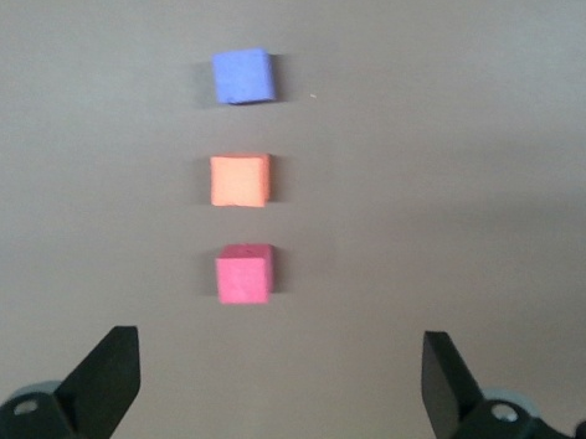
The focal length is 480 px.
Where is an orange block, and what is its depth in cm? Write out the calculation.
Pixel: (238, 181)
Edge pixels: (240, 154), (240, 206)
Size in the image = 206 − 154 = 52 px
Real size ≈ 6.3 cm
Distance = focal length × real size ÷ size in the image = 480 × 6.3 ÷ 52 = 58.2 cm
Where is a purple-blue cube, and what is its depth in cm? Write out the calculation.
Pixel: (245, 76)
Edge pixels: (215, 81), (274, 73)
Size in the image = √((274 − 215)² + (81 − 73)²) = 60 px
Real size ≈ 7.0 cm
Distance = focal length × real size ÷ size in the image = 480 × 7.0 ÷ 60 = 56.0 cm
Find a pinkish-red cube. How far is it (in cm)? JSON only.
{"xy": [245, 274], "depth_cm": 59.9}
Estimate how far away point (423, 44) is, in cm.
60.8
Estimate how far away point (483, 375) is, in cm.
66.8
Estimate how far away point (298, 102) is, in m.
0.625
